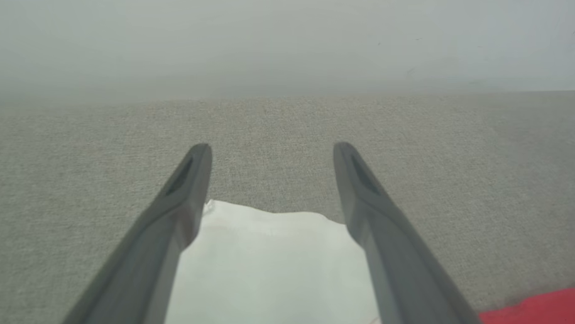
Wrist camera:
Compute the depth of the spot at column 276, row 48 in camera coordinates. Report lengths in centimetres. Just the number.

45.1

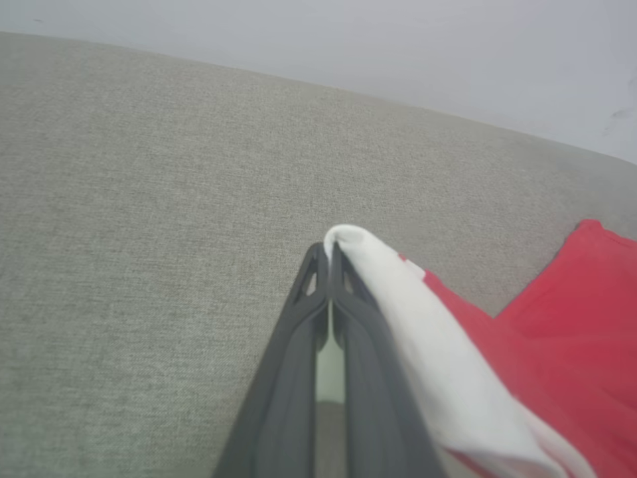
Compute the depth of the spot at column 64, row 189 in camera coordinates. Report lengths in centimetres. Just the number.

20.4

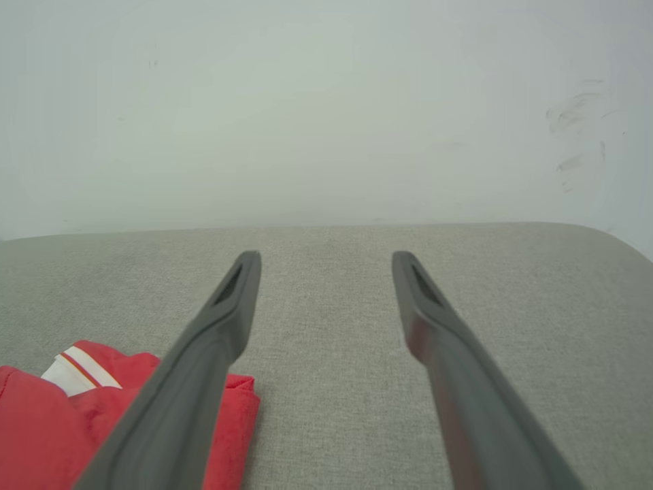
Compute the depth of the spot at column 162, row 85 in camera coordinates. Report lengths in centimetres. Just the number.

60.2

